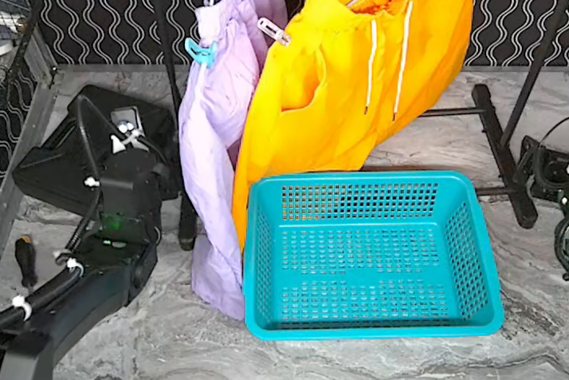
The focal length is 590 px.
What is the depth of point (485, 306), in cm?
84.1
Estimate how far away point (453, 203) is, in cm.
95.3
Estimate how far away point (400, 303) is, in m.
0.916
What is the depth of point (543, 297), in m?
0.927
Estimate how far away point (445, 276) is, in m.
0.943
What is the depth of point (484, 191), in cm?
104.9
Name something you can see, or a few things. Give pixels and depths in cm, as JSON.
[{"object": "orange shorts", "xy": [366, 58], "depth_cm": 80.6}, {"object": "white clothespin", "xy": [266, 25], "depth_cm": 63.4}, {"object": "teal plastic basket", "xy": [331, 255], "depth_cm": 97.2}, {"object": "teal clothespin", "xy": [201, 53], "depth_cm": 57.6}]
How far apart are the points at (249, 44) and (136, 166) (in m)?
0.193
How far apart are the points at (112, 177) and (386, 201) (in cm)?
46.9
